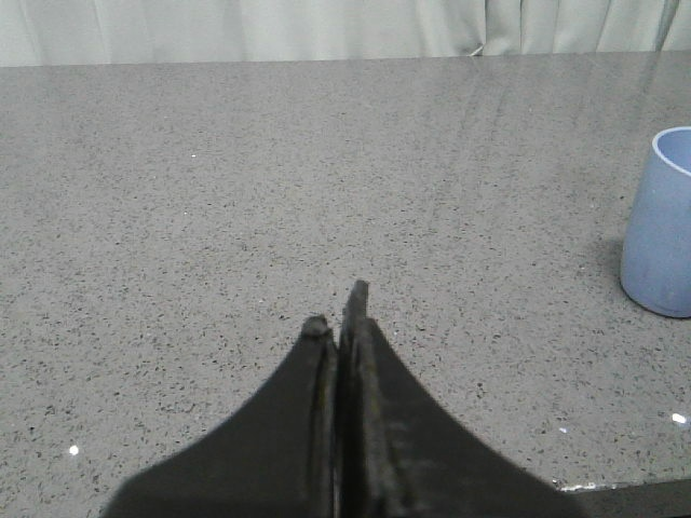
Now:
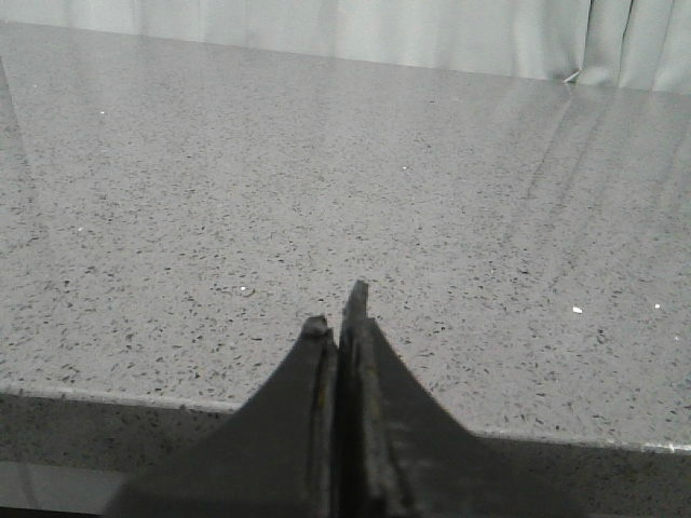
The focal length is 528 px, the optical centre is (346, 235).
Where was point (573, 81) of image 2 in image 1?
[479, 54]
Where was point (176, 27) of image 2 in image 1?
[79, 52]
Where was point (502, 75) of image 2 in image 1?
[412, 56]
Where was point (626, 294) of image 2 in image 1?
[509, 335]
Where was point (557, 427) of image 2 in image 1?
hidden
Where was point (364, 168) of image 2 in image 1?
[285, 223]
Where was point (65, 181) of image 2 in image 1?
[9, 302]
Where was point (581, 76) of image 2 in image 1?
[485, 48]
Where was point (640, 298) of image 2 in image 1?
[520, 338]
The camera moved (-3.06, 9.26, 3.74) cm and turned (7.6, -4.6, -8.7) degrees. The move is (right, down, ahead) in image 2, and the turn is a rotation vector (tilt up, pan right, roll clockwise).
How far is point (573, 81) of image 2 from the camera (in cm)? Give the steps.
Match in image 1: (479, 54)
Lens distortion: small
Without the rotation = (479, 54) rotated by (-7.6, 4.6, 8.7) degrees = (540, 150)
Shift in y = 150 - 81 = 69 px
Pixels from centre = 150 - 235 = -85 px
Depth = (focal length × move down - pixels from centre × move ahead) / shift = (528 × 9.26 - (-85) × 3.74) / 69 = (4889.28 - (-317.9)) / 69 = 5207.18 / 69 = 75.5 cm
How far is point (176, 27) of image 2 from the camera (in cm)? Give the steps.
Match in image 1: (79, 52)
Lens distortion: small
Without the rotation = (79, 52) rotated by (-7.6, 4.6, 8.7) degrees = (162, 100)
Shift in y = 100 - 27 = 73 px
Pixels from centre = 100 - 235 = -135 px
Depth = (focal length × move down - pixels from centre × move ahead) / shift = (528 × 9.26 - (-135) × 3.74) / 73 = (4889.28 - (-504.9)) / 73 = 5394.18 / 73 = 73.9 cm
